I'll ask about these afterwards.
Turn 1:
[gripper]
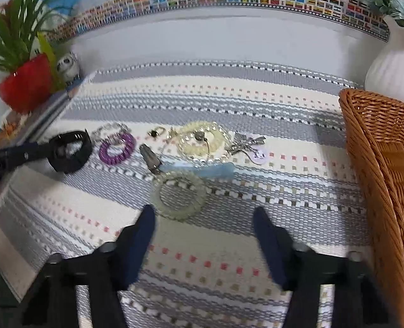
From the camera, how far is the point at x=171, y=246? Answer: Around 155mm
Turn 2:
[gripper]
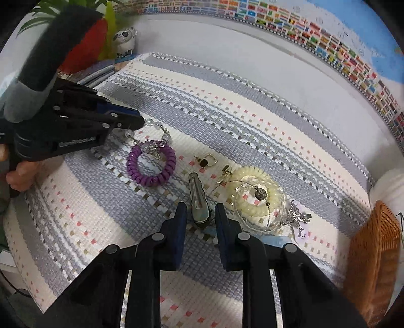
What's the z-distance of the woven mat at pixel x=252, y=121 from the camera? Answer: Around 207mm
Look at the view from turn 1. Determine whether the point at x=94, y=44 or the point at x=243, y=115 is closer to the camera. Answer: The point at x=243, y=115
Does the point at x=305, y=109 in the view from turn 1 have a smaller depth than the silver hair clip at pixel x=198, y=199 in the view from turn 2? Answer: No
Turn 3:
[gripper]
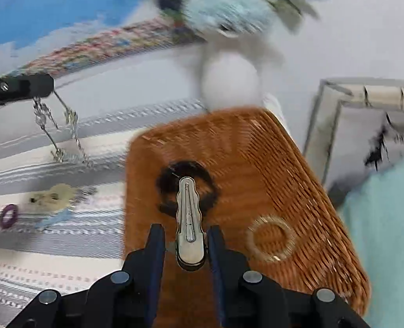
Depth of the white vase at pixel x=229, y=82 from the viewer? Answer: Around 321mm
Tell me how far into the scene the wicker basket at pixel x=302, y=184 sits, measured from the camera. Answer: Around 229mm
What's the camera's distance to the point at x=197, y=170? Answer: Around 277mm
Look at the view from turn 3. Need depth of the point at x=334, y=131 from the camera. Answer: Around 386mm
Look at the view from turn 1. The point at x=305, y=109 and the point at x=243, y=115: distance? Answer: Around 95mm
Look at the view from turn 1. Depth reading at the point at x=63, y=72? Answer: Around 389mm
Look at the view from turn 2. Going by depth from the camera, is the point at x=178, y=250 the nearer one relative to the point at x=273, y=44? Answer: Yes
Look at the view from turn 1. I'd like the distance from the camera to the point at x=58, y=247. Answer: Around 155mm
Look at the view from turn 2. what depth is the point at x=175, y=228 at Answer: Around 86mm
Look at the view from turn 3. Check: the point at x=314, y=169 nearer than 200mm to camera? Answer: No
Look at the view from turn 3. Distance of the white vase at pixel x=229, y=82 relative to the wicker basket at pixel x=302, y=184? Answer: Around 173mm
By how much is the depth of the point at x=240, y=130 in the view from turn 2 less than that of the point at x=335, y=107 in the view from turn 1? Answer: 46mm
